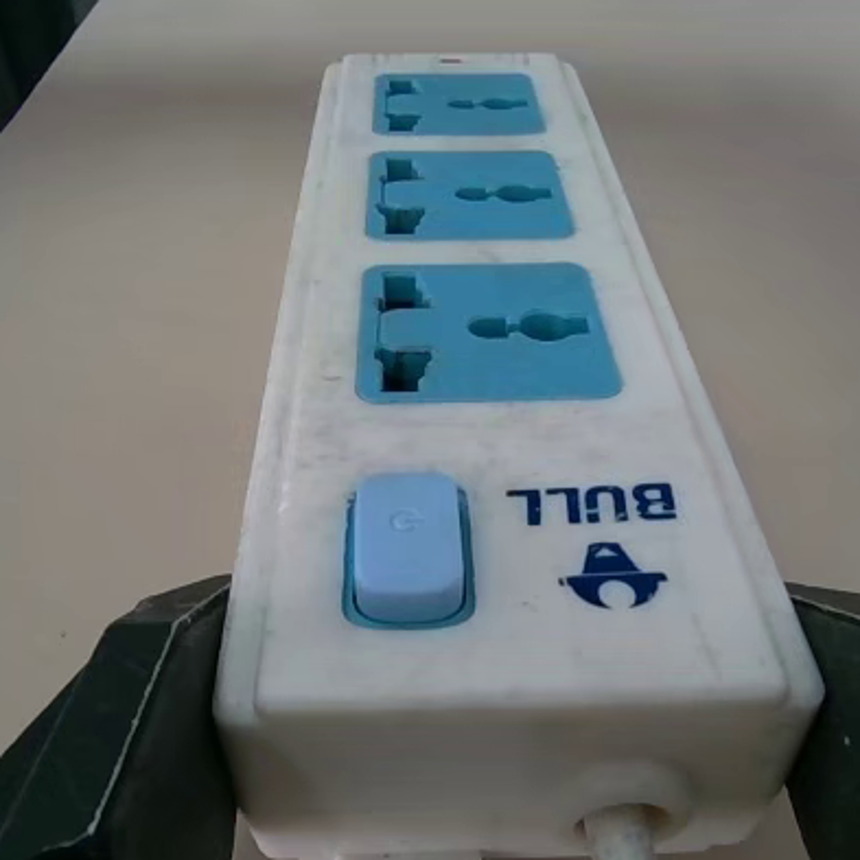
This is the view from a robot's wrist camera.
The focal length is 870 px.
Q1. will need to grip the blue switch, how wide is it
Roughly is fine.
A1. 1 cm.

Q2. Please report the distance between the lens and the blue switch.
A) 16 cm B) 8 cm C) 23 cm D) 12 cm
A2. B

